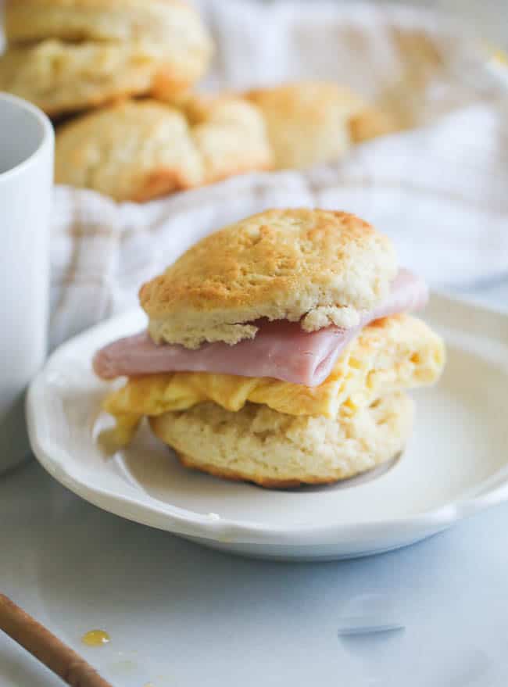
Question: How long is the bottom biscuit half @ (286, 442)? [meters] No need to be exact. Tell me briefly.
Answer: 0.07 meters or so.

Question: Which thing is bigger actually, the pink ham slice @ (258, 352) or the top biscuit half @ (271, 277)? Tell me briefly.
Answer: The pink ham slice, by longest dimension.

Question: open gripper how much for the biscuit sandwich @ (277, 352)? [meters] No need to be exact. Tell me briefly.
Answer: Best guess: 0.09 meters.

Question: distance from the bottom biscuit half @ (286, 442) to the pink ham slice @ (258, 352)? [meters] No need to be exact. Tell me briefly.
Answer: Around 0.03 meters, point to point.

